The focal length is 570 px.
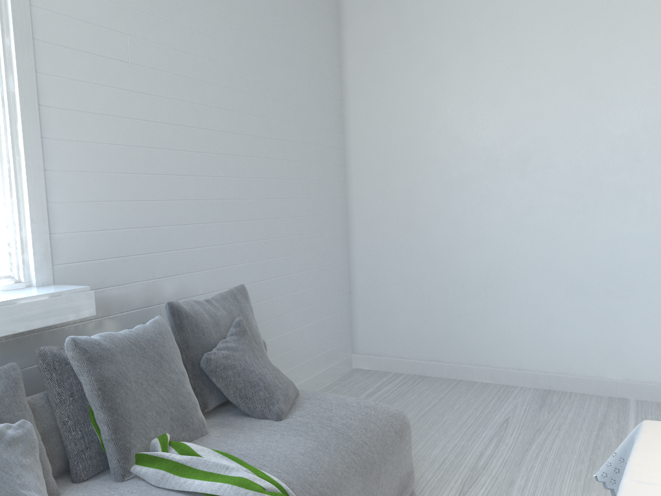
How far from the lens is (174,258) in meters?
3.39

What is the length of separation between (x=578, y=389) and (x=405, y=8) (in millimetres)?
3424

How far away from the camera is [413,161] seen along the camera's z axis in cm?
496

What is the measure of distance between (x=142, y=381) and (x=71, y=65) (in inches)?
62.1

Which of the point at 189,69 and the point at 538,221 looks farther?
the point at 538,221

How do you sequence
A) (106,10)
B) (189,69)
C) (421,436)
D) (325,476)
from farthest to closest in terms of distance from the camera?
(421,436)
(189,69)
(106,10)
(325,476)

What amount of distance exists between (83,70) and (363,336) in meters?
3.40

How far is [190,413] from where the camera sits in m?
2.50

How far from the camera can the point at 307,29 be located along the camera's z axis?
15.4 ft

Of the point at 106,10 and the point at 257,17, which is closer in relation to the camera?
the point at 106,10

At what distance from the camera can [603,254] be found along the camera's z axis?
4.31 m

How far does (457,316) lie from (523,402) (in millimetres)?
916

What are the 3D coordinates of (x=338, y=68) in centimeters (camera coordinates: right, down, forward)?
(7, -172, 517)

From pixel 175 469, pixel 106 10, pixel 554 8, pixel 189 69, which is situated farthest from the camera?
pixel 554 8

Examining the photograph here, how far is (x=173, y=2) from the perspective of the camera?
3.37 m

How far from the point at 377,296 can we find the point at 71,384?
10.9ft

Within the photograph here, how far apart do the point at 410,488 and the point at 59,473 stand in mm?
1628

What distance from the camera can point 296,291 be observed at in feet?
15.0

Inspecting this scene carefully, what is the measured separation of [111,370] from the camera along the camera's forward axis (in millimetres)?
2252

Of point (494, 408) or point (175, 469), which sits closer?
point (175, 469)

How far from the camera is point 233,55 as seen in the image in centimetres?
386

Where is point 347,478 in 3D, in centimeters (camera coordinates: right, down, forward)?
(7, 92, 238)

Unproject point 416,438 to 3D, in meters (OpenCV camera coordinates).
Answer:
(0.56, 1.18, 3.74)
